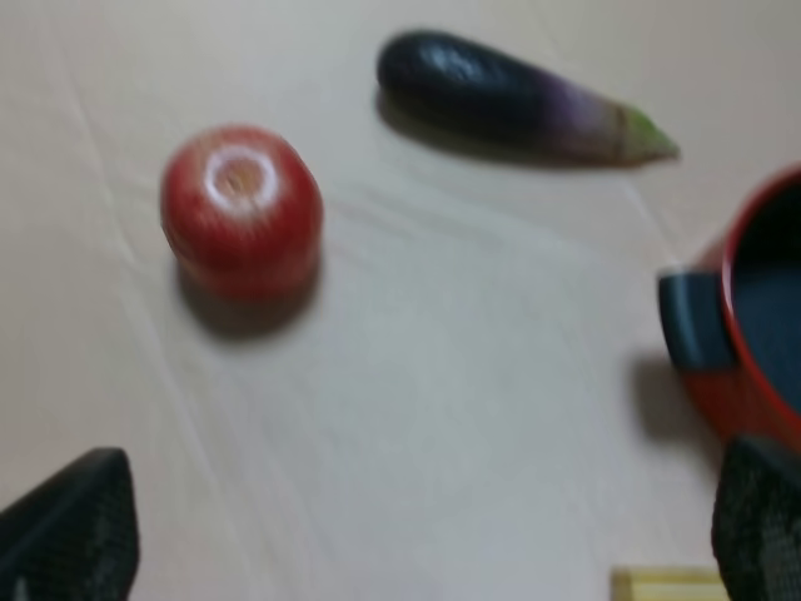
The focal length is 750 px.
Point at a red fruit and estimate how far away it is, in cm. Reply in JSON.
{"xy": [240, 194], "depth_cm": 32.4}
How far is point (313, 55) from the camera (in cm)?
43.4
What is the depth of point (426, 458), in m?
0.357
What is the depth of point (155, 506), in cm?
34.1
